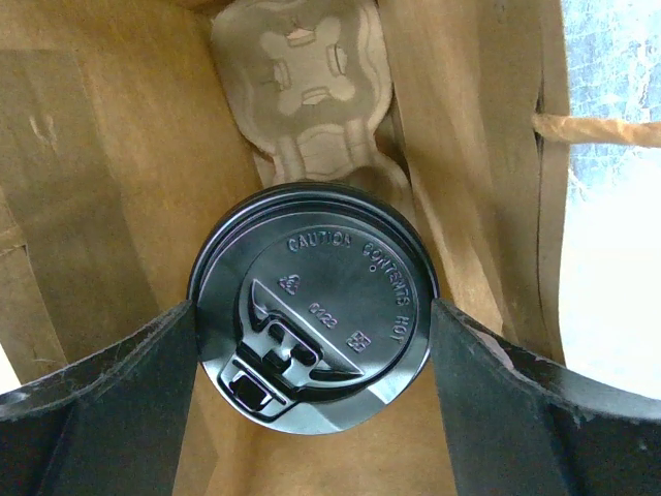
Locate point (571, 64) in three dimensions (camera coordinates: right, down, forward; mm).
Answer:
(133, -101, 248)

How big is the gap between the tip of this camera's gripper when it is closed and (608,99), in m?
0.209

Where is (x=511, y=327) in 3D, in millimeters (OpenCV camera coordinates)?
(56, 24, 138)

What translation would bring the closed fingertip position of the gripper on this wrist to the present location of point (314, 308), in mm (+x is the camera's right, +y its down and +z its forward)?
(0, 0, -5)

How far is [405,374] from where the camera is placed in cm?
15.0

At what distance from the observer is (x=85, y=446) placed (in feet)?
0.228

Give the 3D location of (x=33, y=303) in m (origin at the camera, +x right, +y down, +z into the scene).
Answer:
(-0.075, 0.014, 0.110)

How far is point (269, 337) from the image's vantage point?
145mm

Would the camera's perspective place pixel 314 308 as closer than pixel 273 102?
Yes

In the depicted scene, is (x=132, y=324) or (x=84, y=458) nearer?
(x=84, y=458)

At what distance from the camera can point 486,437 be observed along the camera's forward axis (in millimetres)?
94

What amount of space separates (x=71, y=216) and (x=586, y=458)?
132mm

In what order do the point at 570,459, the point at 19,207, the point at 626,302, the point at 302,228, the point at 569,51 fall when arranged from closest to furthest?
the point at 570,459 → the point at 19,207 → the point at 302,228 → the point at 569,51 → the point at 626,302

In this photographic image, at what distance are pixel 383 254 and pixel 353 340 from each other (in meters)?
0.030

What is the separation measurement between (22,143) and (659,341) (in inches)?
13.75

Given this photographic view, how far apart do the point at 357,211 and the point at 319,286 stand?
2.7cm

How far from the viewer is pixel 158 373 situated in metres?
0.101

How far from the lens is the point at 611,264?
0.283 m

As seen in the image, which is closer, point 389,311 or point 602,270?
point 389,311

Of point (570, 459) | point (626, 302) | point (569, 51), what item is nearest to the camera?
point (570, 459)

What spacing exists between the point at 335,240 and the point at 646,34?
204 mm

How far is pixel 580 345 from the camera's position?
0.322 metres

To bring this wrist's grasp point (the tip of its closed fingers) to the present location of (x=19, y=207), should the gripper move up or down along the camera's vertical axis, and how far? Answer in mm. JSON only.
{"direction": "up", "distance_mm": 29}

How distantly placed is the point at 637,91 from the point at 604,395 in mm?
227

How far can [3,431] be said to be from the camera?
2.03 inches

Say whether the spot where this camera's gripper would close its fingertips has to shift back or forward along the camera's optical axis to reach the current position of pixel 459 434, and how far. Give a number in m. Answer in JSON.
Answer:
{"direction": "back", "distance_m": 0.036}

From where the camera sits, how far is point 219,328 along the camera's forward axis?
142 millimetres
